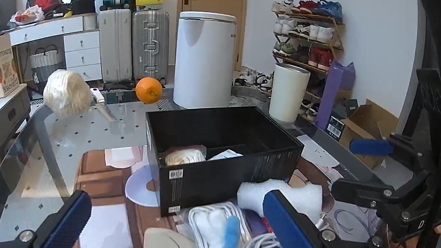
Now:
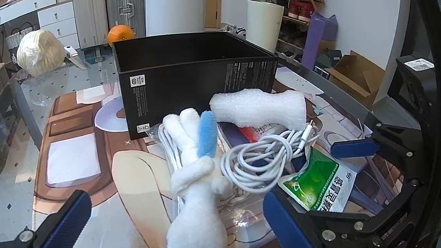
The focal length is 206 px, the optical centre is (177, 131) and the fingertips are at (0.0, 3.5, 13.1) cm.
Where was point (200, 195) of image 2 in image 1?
out of view
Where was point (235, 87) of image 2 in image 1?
[261, 176]
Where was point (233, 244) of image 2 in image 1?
out of view
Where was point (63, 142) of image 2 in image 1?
[94, 209]
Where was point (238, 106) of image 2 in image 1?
[263, 199]
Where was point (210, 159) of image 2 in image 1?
out of view
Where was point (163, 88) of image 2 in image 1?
[197, 179]
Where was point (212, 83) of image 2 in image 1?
[241, 174]
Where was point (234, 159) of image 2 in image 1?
out of view
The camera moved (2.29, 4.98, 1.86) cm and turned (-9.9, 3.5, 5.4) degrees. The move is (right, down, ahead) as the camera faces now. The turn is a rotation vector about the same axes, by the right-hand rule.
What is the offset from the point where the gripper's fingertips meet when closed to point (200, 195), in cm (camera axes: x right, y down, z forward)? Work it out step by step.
In image 1: out of view, so can't triangulate
Estimated depth ~ 11.6 cm
Right of the camera ~ 1.3 cm
Down from the camera ~ 3.8 cm
Offset = (right, down, depth) - fingertips = (1.3, 3.8, 11.6) - (0.0, 3.5, 13.1) = (1.3, 0.3, -1.5) cm
Between the fingers? yes
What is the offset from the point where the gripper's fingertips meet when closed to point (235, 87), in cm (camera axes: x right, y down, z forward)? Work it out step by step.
In image 1: (261, 176)
Lens distortion: too large to triangulate
Estimated depth ~ 21.1 cm
Right of the camera ~ 6.1 cm
Down from the camera ~ -4.7 cm
Offset = (right, down, depth) - fingertips = (6.1, -4.7, 21.1) - (0.0, 3.5, 13.1) = (6.1, -8.2, 8.0) cm
Between the fingers? no
